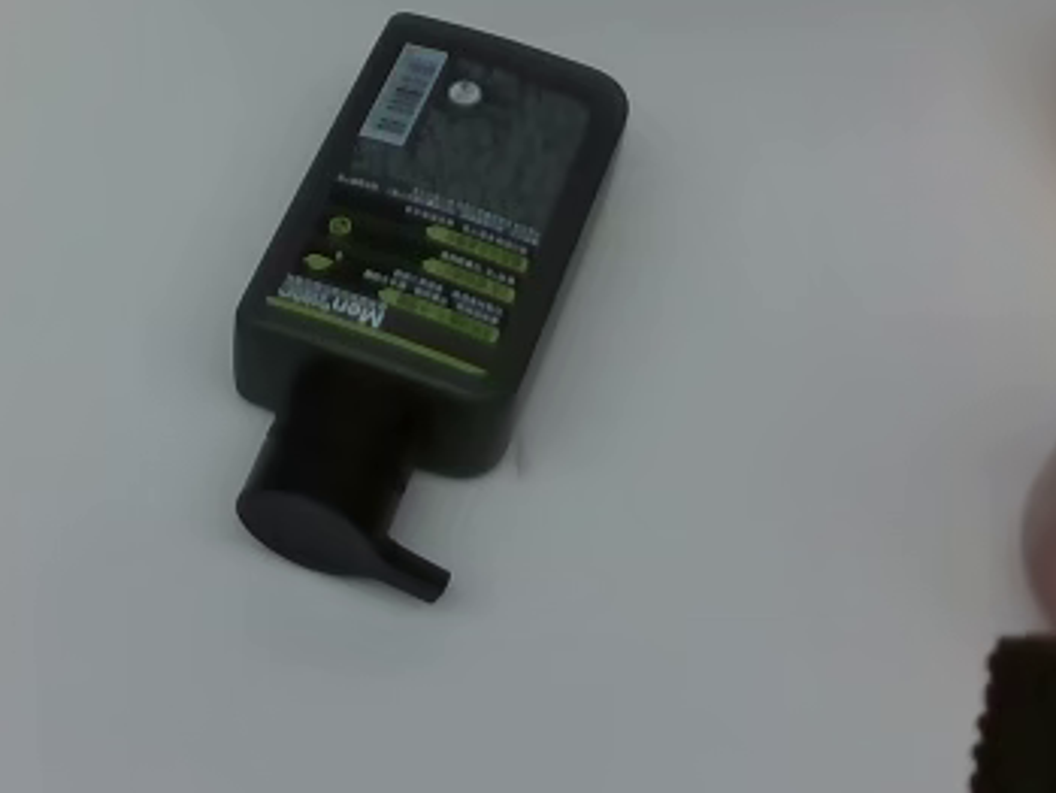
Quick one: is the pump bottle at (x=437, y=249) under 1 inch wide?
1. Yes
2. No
2
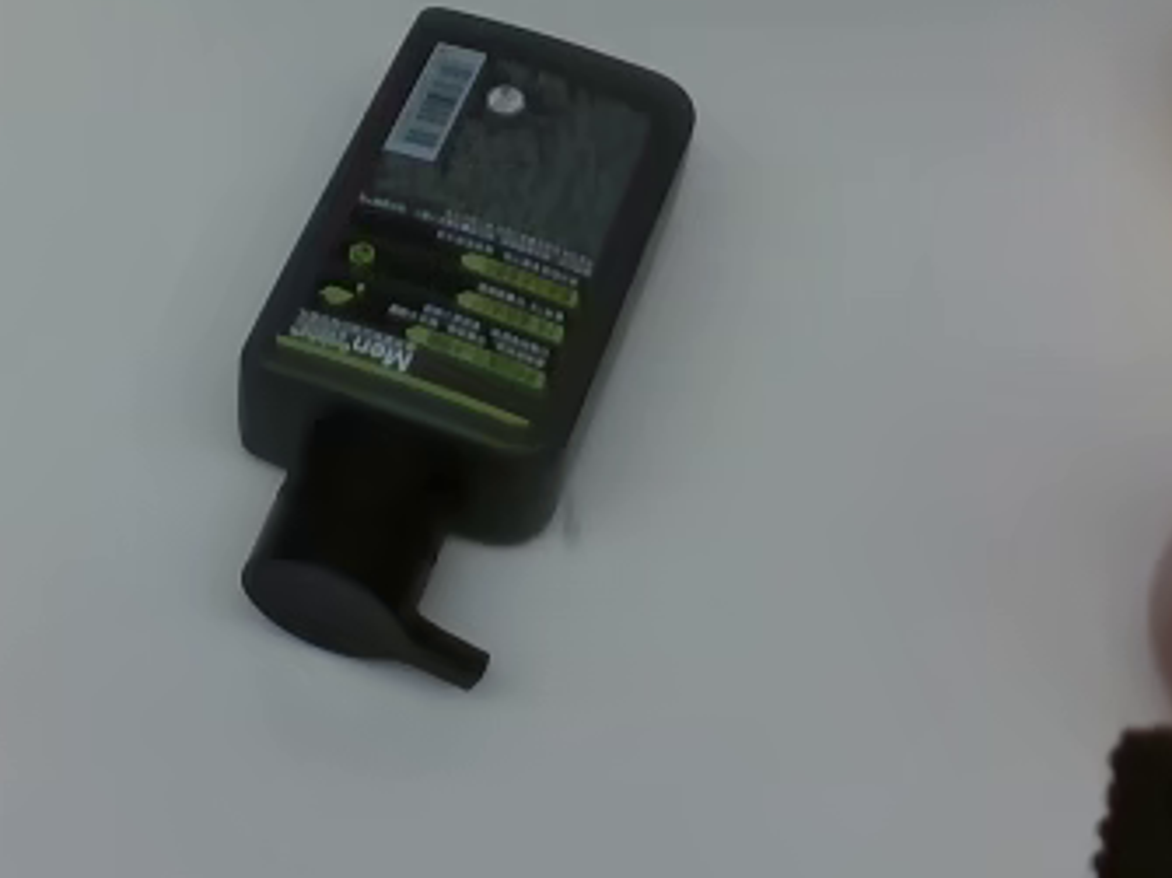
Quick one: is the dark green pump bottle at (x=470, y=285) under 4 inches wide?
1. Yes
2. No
1
